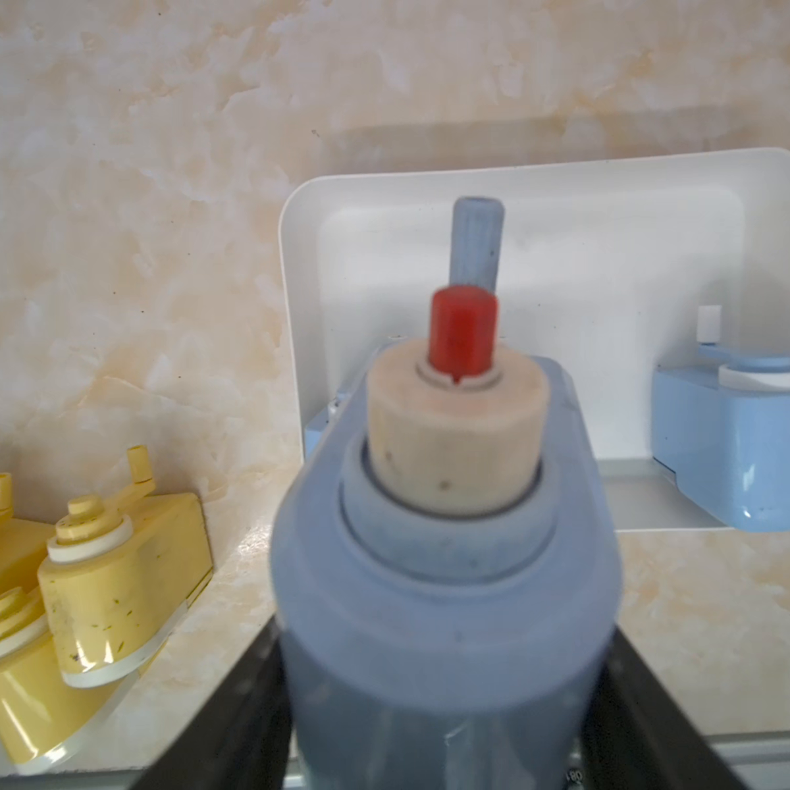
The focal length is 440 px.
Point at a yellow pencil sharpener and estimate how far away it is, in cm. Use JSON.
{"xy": [127, 569], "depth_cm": 22.3}
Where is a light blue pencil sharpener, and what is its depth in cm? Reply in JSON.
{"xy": [746, 423], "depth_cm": 20.0}
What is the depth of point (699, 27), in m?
0.246
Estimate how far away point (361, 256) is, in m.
0.265
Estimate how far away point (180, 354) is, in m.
0.277
